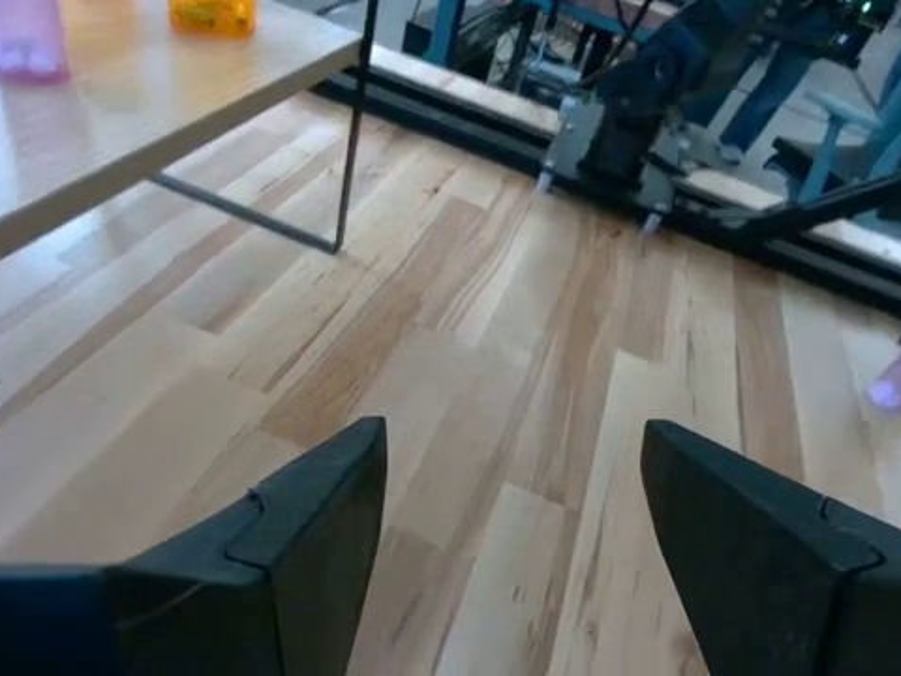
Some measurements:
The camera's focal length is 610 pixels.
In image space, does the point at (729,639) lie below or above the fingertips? Below.
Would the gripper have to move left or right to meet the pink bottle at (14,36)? Left.
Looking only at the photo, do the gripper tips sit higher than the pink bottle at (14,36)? Nope.
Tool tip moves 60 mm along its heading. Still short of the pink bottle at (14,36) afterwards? Yep.
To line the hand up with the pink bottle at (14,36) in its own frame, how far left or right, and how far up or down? 170 mm to the left, 84 mm up.
